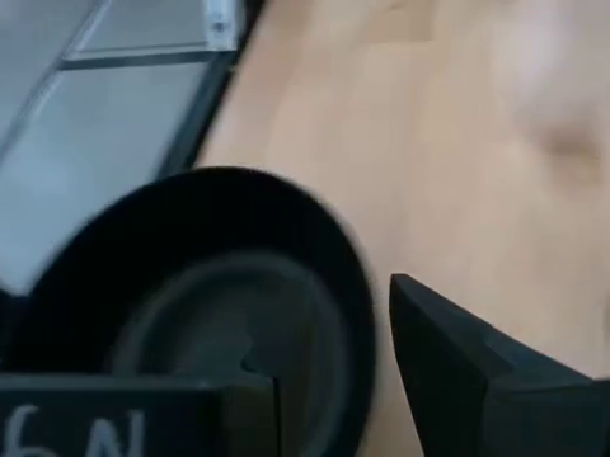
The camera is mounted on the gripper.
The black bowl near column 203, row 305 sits 224 mm from the camera.
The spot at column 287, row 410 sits 65 mm from the camera.
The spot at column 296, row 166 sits 257 mm from the camera.
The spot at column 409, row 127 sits 246 mm from the camera.
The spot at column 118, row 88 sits 1741 mm from the camera.
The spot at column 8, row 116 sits 1853 mm from the camera.
